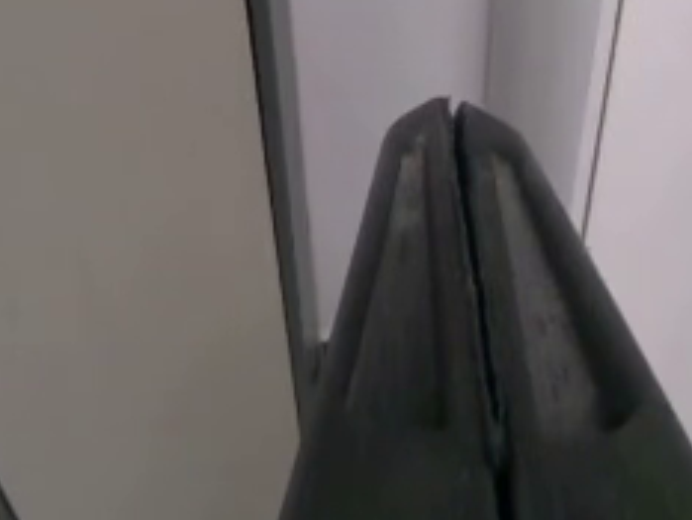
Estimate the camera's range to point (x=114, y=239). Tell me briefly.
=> Depth: 63.3 cm.
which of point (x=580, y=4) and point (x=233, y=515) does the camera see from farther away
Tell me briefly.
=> Point (x=233, y=515).
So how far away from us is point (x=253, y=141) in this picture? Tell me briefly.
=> Somewhere near 58.3 cm.
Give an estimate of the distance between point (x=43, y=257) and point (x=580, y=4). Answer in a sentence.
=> It's about 38.0 cm.
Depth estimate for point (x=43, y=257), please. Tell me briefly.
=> Somewhere near 64.0 cm.
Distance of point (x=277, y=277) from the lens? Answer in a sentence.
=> Its depth is about 66.8 cm.
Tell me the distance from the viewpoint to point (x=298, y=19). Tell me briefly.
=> 85.3 cm or so.
